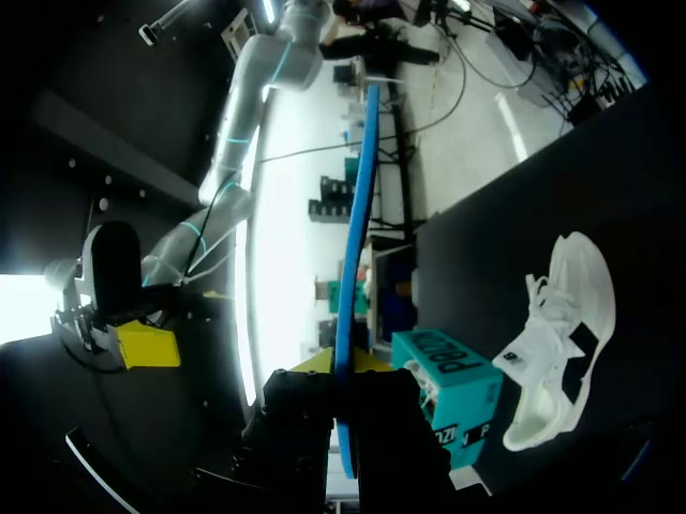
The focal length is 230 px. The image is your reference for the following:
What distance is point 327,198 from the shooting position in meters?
2.78

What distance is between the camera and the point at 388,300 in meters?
2.75

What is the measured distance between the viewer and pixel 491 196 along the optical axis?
1.324 ft

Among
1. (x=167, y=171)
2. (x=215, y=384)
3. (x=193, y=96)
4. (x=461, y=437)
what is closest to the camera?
(x=461, y=437)

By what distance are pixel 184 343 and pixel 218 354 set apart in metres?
0.72

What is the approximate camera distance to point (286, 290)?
3.21m

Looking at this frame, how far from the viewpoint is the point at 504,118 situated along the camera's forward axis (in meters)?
1.01

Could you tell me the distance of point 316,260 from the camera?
3170mm

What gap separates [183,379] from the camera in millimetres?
2260

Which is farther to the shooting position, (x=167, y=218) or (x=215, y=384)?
(x=215, y=384)

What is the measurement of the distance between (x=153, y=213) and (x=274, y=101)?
2.93m

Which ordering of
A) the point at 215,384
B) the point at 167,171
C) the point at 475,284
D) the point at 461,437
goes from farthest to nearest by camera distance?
1. the point at 215,384
2. the point at 167,171
3. the point at 475,284
4. the point at 461,437

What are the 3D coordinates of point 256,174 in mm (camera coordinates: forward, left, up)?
(3256, 1395, 1423)

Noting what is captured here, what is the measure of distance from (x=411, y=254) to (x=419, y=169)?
45.71 inches

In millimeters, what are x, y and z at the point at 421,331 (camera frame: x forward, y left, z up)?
(704, -262, -232)

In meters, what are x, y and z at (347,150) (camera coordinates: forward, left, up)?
(3.167, -0.066, 1.715)

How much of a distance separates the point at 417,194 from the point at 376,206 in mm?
626

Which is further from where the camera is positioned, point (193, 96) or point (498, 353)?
point (193, 96)

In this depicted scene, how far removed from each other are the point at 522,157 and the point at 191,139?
3855 mm

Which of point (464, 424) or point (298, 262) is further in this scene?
point (298, 262)

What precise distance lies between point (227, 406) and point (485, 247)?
163.90 inches

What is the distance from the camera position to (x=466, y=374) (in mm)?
362

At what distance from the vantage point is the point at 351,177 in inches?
111.09
